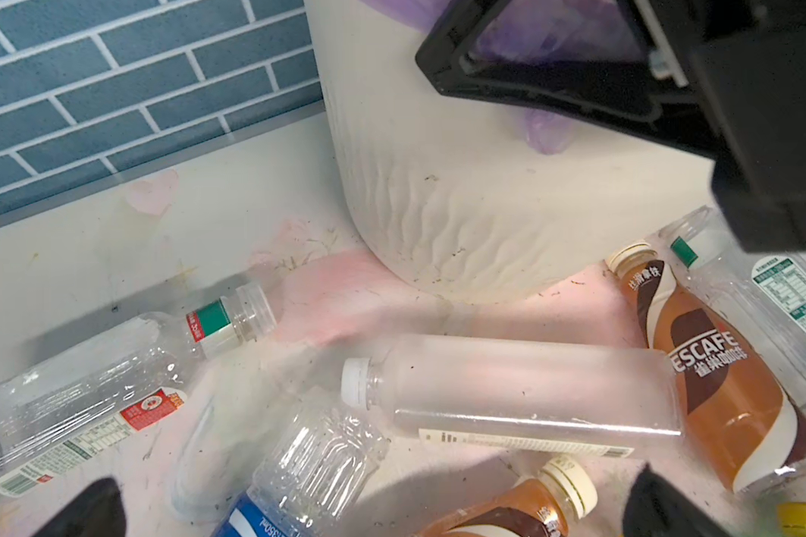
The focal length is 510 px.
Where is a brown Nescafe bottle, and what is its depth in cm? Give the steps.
Location: (757, 439)
Edge pixels: (678, 391), (745, 339)
Size in pixels = √((745 - 678)² + (391 - 339)²) = 85 px
Physical size ≈ 5.0 cm
Depth = focal length × physical size / size in pixels = 510 × 5.0 / 85 = 30.0 cm
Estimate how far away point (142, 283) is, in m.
0.45
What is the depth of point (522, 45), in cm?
12.7
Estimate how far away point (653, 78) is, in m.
0.10
